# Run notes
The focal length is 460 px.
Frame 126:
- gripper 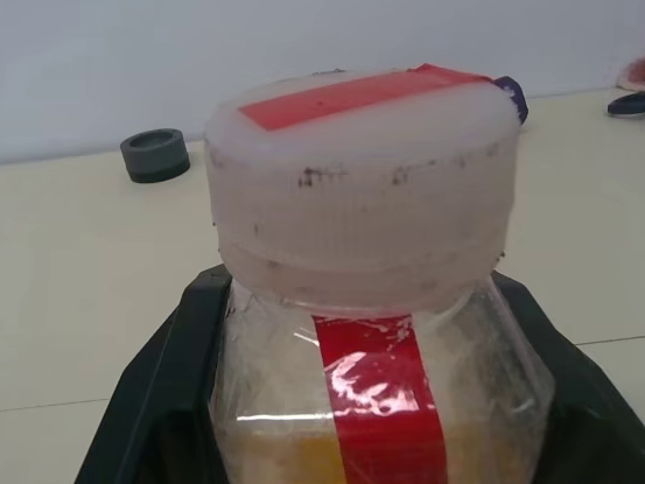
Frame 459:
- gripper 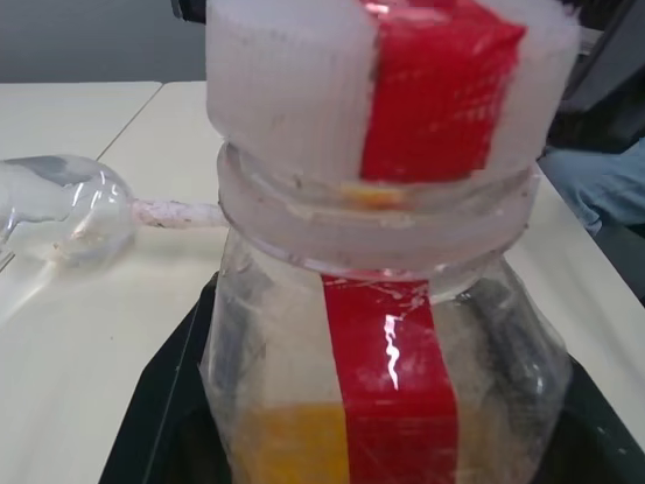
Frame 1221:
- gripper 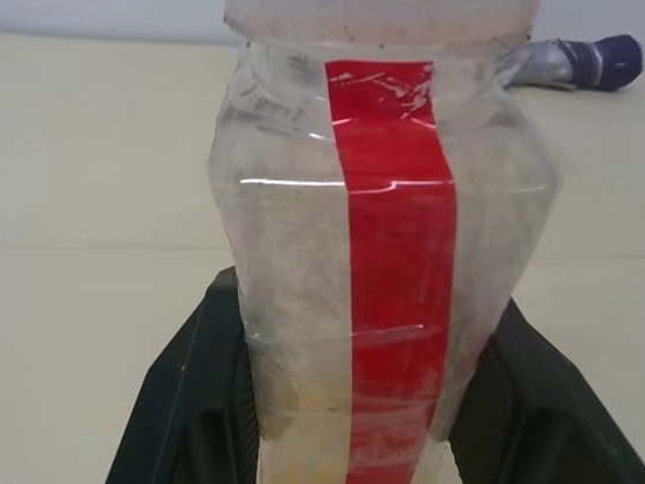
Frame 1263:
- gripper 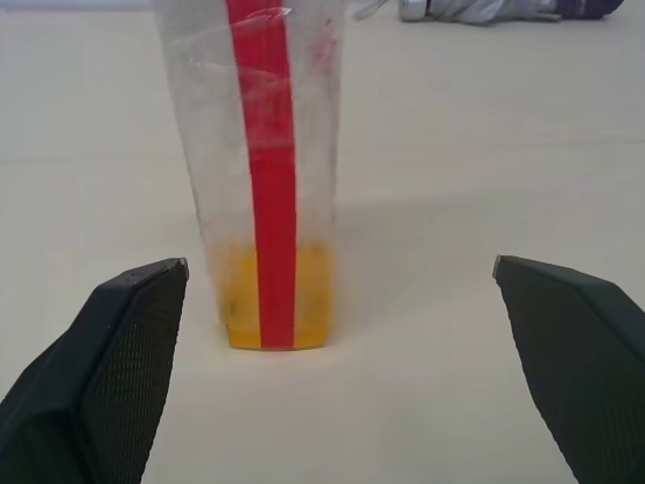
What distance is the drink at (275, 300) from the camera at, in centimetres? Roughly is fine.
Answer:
16 cm.
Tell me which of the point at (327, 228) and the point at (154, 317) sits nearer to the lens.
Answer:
The point at (154, 317) sits closer.
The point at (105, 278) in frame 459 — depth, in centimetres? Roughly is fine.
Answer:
Close to 29 cm.
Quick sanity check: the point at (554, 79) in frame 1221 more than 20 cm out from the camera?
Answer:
yes
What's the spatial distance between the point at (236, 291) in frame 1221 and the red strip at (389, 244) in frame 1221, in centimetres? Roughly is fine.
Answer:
Somewhere around 3 cm.
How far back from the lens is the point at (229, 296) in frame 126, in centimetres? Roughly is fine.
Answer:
7 cm from the camera.
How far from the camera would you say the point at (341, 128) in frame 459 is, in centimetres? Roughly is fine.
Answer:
It's 7 cm away.
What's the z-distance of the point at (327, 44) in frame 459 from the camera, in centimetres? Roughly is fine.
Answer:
Its depth is about 6 cm.
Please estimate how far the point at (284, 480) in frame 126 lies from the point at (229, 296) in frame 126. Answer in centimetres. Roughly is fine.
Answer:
Roughly 3 cm in a straight line.
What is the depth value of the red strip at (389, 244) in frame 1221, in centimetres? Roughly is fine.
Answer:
Approximately 6 cm.
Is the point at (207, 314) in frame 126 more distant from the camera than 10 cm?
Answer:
no
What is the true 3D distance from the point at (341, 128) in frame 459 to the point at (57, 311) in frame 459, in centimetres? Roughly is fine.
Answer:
Around 26 cm, point to point.
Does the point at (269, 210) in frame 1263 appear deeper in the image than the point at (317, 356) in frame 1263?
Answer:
no
